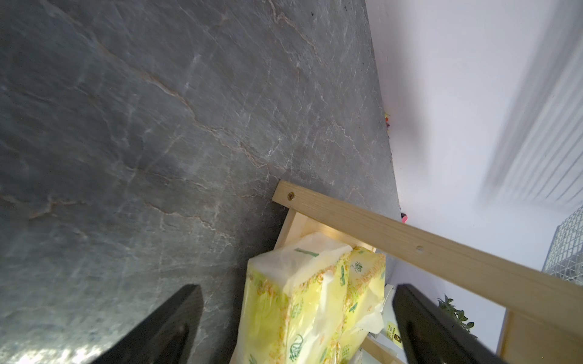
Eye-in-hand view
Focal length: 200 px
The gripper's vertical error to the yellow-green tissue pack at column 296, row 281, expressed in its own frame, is 1.0 in down.
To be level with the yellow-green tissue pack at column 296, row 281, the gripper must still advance 1.1 in.
